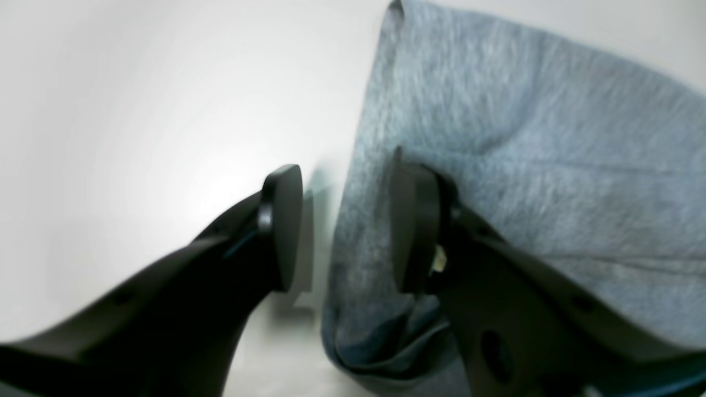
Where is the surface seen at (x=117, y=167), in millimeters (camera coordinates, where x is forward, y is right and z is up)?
(142, -116, 16)

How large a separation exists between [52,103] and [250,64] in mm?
93

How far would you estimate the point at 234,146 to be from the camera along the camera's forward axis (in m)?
0.149

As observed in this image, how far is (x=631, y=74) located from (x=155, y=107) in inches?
9.49

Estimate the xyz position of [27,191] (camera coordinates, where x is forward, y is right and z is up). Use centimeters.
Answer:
(13.8, -15.6, 0.5)

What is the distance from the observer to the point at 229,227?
0.083 meters

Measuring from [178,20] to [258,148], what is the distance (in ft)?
0.231

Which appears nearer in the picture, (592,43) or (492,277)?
(492,277)

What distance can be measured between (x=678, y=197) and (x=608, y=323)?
16.5 centimetres

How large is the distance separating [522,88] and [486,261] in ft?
0.360

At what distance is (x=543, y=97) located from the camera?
5.87 inches

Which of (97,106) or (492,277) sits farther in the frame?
(97,106)

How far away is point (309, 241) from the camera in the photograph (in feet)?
0.512

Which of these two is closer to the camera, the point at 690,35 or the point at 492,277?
the point at 492,277

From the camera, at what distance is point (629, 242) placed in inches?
6.10

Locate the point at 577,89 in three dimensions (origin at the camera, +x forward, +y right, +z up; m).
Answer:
(0.152, 0.111, 0.058)

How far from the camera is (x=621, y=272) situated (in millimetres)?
155

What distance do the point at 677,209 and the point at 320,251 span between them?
19.0 cm

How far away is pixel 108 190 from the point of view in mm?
143

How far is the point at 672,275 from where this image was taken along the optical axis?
0.158 meters

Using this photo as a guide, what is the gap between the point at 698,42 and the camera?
16.7 cm
